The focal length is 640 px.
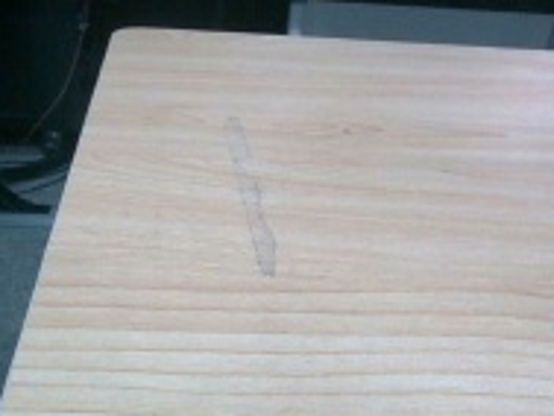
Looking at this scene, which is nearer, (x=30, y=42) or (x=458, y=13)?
(x=30, y=42)

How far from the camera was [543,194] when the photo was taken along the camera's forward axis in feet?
1.04

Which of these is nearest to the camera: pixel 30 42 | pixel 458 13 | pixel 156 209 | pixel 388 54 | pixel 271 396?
pixel 271 396

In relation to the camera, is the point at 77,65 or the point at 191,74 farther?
the point at 77,65

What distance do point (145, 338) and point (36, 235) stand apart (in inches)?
47.86

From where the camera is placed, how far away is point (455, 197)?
303mm

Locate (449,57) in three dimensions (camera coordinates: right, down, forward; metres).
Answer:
(0.136, -0.121, 0.527)

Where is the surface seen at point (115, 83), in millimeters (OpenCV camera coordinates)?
(-101, -78, 385)

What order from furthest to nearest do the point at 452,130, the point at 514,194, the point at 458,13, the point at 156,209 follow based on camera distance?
the point at 458,13 → the point at 452,130 → the point at 514,194 → the point at 156,209

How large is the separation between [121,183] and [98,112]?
84 millimetres

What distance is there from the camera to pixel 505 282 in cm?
24.5

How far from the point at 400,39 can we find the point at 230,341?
1.73m

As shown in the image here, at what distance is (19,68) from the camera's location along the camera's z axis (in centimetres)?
140.3

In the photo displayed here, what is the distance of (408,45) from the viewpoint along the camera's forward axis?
54.8 centimetres

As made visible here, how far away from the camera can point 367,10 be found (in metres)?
1.78

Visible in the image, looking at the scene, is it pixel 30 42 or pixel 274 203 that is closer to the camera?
pixel 274 203

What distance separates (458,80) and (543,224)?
202 mm

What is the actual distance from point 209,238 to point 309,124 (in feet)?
0.45

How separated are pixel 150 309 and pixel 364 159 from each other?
16.0 cm

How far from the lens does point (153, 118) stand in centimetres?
34.3

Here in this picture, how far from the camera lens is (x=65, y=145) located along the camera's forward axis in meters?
1.55

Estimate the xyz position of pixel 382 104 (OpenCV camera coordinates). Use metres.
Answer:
(0.064, -0.065, 0.406)

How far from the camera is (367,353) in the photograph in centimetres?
20.1
